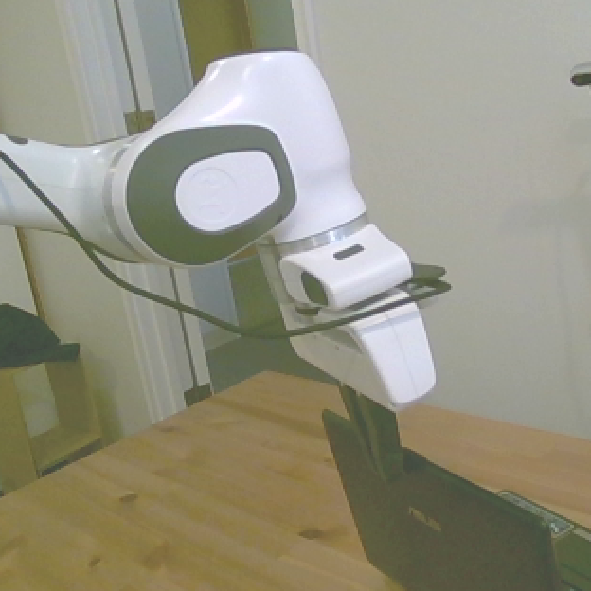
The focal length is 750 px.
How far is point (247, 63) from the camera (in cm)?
49.3
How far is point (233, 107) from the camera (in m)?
0.485
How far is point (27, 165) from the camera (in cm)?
51.1
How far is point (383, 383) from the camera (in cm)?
49.9
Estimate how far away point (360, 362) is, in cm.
52.9
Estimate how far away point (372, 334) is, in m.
0.492
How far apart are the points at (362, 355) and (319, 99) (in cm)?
17.9
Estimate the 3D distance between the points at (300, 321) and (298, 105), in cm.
19.4
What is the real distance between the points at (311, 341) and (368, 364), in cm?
10.9
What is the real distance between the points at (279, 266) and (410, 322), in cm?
10.5
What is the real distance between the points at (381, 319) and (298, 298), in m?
0.071
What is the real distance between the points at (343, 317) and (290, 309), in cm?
15.1
